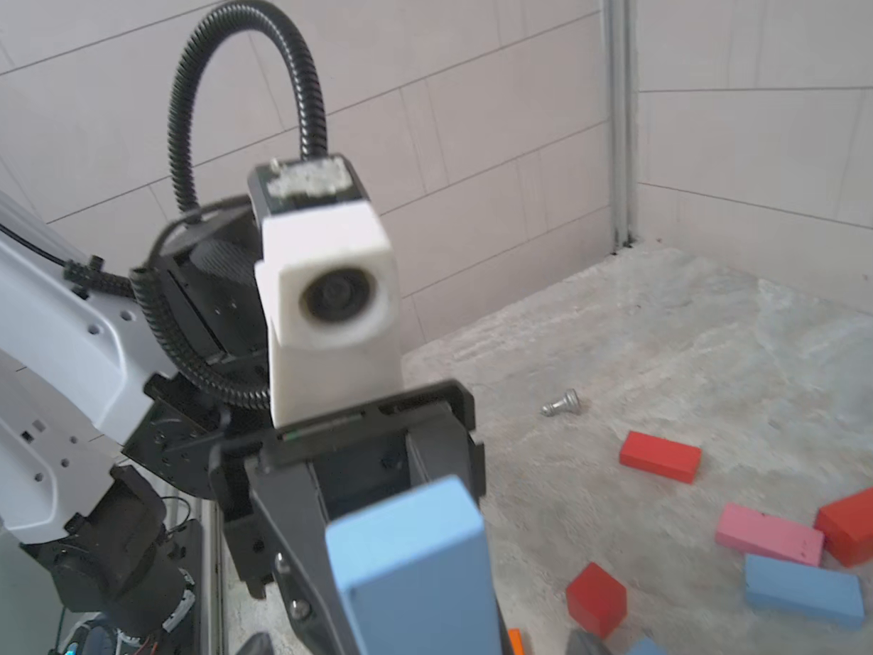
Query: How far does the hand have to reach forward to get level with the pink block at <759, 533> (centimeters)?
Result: 20.6 cm.
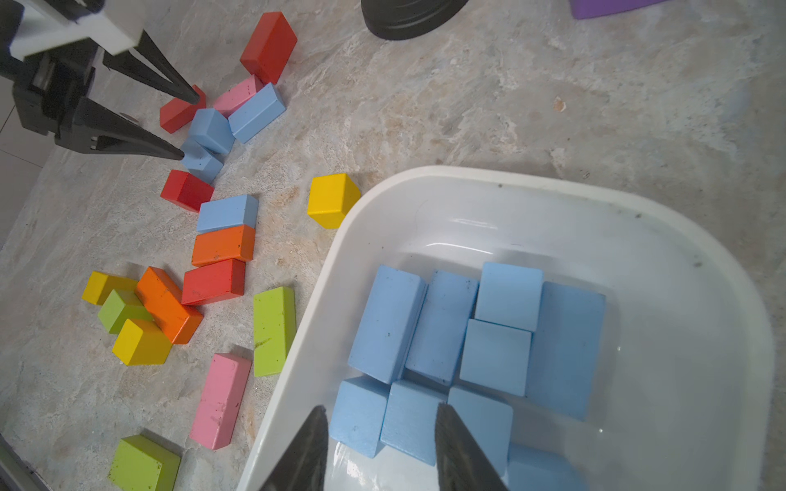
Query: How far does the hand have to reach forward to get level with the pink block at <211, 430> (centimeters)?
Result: 7.2 cm.
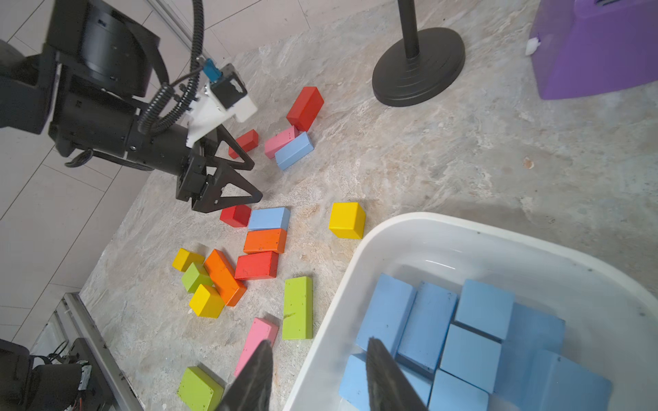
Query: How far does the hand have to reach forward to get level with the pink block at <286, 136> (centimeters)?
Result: 33.8 cm.
